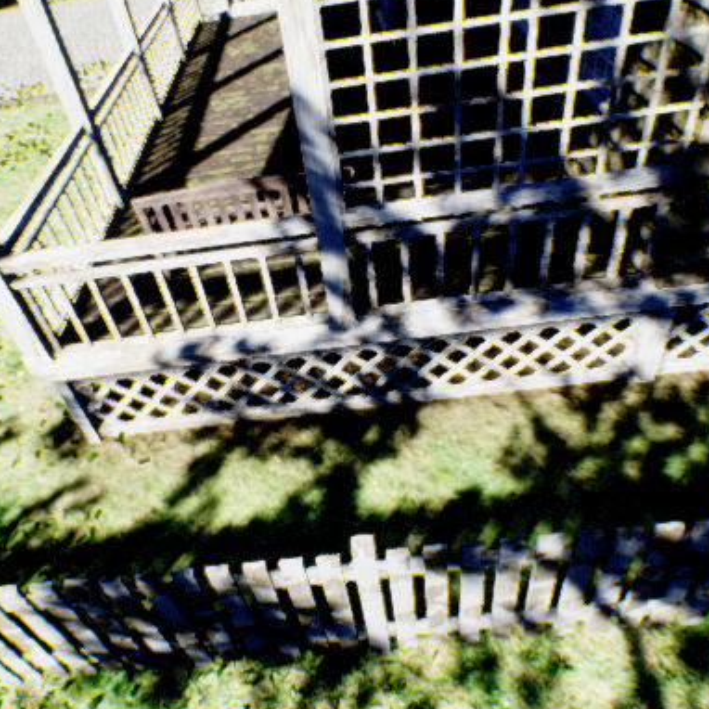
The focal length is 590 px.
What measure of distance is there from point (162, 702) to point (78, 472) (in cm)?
213

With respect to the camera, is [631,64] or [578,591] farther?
[631,64]

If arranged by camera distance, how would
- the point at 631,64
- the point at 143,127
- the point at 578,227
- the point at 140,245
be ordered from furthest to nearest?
the point at 143,127, the point at 578,227, the point at 631,64, the point at 140,245

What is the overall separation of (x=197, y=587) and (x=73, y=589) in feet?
2.19

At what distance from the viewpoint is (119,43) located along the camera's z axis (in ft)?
48.6

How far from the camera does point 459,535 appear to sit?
466 cm

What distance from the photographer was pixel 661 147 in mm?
4221

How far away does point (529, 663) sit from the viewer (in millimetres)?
4063

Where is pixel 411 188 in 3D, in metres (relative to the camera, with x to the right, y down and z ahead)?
(0.59, -1.80, 6.23)

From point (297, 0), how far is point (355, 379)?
3.14 metres

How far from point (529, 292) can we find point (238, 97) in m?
6.04

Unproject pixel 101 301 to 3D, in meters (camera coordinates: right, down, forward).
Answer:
(-1.96, -0.42, 4.44)

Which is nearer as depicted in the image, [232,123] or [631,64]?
[631,64]

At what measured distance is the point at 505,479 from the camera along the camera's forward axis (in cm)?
494

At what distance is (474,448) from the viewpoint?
516 cm

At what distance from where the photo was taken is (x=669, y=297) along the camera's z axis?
4.61 m

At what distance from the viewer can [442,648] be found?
416cm

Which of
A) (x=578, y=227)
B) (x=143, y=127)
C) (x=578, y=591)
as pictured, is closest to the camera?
(x=578, y=591)

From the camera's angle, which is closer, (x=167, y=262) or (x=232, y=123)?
(x=167, y=262)

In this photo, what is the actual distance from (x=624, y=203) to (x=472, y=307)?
1299 mm

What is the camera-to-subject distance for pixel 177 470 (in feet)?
17.3

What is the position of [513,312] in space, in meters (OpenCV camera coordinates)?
(1.20, -0.35, 4.66)

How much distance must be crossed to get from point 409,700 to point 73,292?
4.21 meters
